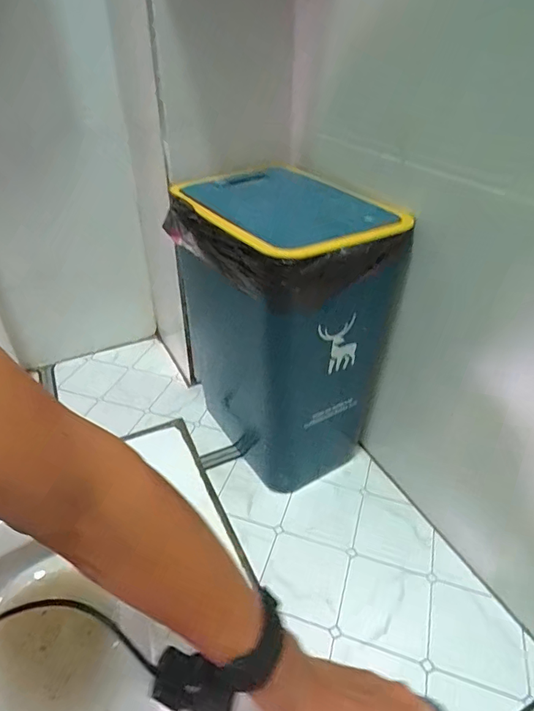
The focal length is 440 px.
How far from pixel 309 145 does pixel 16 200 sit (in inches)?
17.52

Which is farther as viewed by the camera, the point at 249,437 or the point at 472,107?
the point at 249,437

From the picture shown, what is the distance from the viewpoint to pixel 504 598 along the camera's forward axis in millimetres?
463

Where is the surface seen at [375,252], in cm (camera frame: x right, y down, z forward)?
(9.9, -9.5, 40.6)

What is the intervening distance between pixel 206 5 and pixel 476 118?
30.2cm

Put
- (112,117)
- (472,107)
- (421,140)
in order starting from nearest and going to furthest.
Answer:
(472,107) → (421,140) → (112,117)

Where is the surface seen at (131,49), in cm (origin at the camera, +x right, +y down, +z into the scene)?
(-16.2, -36.6, 52.6)

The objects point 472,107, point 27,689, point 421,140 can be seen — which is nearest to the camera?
point 472,107

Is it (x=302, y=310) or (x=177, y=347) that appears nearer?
(x=302, y=310)

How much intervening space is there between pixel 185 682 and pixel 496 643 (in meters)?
0.308

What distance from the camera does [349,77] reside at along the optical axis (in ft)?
1.375

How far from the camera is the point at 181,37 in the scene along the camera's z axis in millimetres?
472

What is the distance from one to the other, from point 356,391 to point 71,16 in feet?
2.053

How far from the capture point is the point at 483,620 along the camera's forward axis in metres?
0.450

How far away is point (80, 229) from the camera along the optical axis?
2.281ft

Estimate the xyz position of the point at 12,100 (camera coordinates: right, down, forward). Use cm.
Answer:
(-33.0, -33.0, 57.1)

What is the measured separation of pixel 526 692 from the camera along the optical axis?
15.67 inches

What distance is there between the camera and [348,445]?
1.942 ft

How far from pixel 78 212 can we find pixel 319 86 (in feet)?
1.321

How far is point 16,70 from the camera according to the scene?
54.2 cm

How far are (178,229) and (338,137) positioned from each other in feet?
0.721

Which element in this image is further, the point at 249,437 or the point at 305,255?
the point at 249,437

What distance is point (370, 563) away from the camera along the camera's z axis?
0.500 metres
